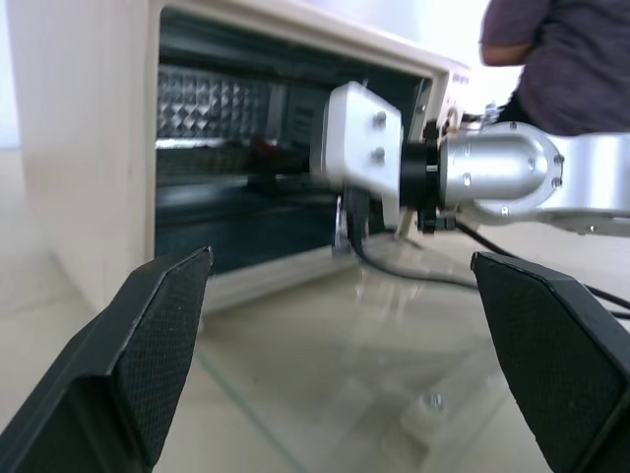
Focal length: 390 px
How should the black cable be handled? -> Keep it slack and avoid snagging it.
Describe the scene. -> A silvery robot arm with a white end piece reaches toward the dark opening of a pale box-like appliance. Two black gripper fingers frame the view from below, over a light, shiny surface. Part of a person in a dark top shows in the upper right.
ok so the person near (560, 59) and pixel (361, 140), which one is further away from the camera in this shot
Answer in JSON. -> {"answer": "person near (560, 59)"}
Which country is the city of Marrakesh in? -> Marrakesh is in Morocco.
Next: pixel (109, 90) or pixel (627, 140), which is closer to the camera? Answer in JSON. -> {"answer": "pixel (109, 90)"}
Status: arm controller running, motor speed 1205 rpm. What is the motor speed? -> The motor speed is 1205 rpm.
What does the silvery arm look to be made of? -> It looks like it is made of smooth metal.
